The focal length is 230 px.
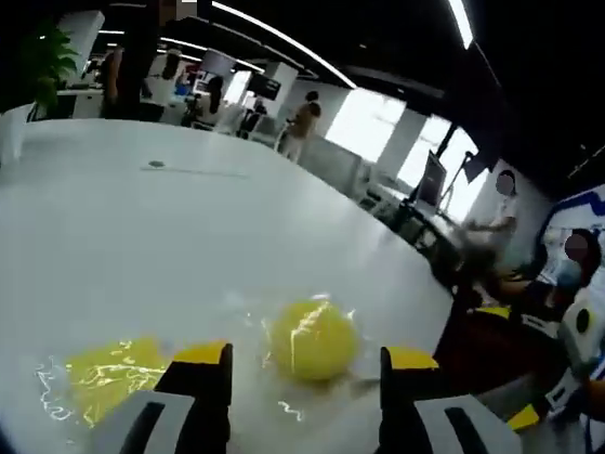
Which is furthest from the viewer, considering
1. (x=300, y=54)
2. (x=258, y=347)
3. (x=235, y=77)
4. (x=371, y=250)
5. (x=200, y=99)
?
(x=235, y=77)

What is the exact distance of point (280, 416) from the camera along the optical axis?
132 mm

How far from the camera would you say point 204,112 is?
231.8cm

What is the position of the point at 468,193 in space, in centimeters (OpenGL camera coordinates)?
(305.9, 67.2, -341.8)

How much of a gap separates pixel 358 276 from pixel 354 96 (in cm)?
570.1

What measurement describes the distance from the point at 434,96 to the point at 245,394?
15.313 ft

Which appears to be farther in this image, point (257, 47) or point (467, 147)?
point (257, 47)

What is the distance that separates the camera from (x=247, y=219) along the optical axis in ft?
1.28

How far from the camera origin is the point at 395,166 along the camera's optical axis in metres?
4.43

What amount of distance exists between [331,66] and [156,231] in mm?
5238

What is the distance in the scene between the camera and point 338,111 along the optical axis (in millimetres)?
5155

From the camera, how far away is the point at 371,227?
2.250 feet

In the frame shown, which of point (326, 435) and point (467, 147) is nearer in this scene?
point (326, 435)

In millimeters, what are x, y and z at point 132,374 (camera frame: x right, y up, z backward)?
(-95, -79, -80)

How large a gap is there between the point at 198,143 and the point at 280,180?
334 millimetres

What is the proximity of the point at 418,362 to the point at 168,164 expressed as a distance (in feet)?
1.84

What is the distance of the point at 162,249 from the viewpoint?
234mm

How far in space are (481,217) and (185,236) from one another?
4.55 metres

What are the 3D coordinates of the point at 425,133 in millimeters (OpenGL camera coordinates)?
(2527, 1965, -3973)

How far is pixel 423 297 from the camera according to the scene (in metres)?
0.42

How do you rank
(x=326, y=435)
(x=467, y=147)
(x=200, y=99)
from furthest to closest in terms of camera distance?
(x=467, y=147) > (x=200, y=99) > (x=326, y=435)

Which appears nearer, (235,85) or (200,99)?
(200,99)

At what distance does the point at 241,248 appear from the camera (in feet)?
1.02
